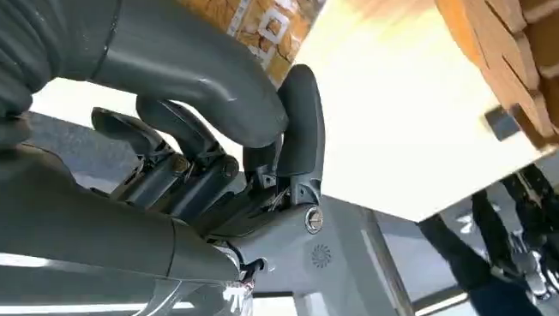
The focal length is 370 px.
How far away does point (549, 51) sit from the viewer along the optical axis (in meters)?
0.126

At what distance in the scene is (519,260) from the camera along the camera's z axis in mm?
1667

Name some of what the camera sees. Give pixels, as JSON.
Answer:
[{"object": "rack", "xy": [542, 15]}]

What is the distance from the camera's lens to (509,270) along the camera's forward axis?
1.626m

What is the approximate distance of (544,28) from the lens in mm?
128

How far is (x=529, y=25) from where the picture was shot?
0.129m
